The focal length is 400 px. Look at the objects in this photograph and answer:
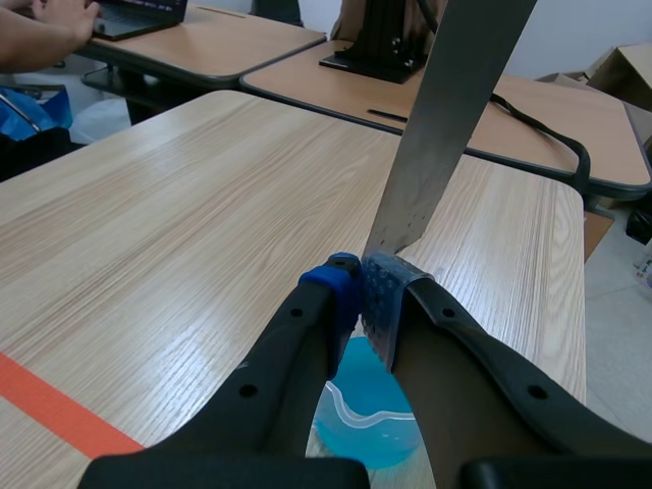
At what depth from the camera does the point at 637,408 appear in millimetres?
1209

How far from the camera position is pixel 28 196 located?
422 mm

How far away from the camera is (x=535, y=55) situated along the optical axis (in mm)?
2255

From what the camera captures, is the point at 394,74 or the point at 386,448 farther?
the point at 394,74

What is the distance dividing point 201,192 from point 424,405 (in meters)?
0.414

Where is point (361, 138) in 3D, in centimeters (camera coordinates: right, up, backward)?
(4.8, 17.2, -60.2)

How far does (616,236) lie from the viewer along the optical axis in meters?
1.900

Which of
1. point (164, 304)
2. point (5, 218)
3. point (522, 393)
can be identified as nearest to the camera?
point (522, 393)

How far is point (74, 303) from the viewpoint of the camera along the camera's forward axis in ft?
1.048

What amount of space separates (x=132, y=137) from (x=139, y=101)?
0.675m

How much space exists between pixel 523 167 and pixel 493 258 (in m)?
0.248

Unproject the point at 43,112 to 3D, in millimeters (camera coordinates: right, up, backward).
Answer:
(-1234, 603, -1708)

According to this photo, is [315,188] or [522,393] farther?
[315,188]

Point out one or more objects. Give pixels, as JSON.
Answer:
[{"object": "beaker", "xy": [367, 423]}, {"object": "sheet", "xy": [448, 112]}]

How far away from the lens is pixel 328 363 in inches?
4.02

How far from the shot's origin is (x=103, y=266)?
1.157 ft

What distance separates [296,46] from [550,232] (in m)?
0.764

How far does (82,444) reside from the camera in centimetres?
23.9
